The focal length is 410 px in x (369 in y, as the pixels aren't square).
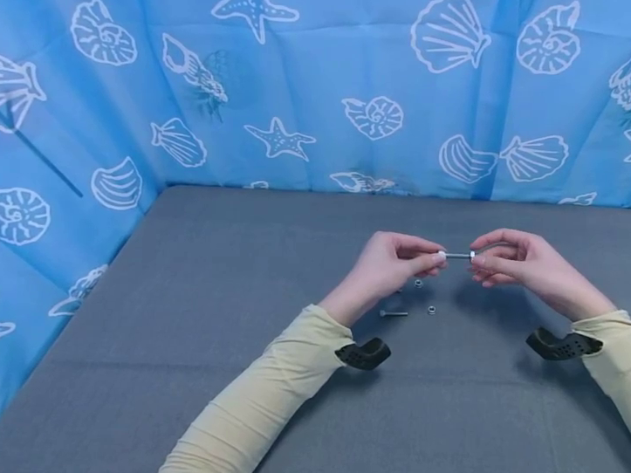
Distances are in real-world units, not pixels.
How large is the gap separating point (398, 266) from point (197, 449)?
0.256 meters

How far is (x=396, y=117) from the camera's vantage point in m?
0.583

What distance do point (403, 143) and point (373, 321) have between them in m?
0.298

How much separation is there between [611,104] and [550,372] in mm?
385

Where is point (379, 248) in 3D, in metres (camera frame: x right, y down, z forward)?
(0.071, 0.015, 0.458)

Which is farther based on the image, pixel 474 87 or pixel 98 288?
pixel 98 288

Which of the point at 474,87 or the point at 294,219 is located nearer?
the point at 474,87

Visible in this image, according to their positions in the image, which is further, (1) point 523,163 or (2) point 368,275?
(1) point 523,163

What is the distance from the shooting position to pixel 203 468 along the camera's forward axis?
37.7cm

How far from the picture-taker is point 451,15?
1.486ft

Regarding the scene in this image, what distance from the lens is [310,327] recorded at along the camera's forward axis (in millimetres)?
421

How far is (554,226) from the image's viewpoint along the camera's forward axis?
58.6 cm

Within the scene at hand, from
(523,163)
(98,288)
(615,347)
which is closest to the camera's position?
(615,347)

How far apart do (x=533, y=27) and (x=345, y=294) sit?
0.400 meters

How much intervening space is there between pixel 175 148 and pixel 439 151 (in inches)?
17.20

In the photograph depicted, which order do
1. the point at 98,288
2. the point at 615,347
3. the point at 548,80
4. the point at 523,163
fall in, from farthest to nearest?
the point at 98,288 → the point at 523,163 → the point at 548,80 → the point at 615,347

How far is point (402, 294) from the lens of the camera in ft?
1.832

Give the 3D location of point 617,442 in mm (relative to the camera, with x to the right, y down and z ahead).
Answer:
(313, 242, 383)

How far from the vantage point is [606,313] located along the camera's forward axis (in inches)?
13.92

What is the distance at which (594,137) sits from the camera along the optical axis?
515mm

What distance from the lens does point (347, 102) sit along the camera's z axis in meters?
0.574

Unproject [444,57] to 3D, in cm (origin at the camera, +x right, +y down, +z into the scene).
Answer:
(15.9, -24.8, 49.4)

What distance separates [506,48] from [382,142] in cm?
22.9
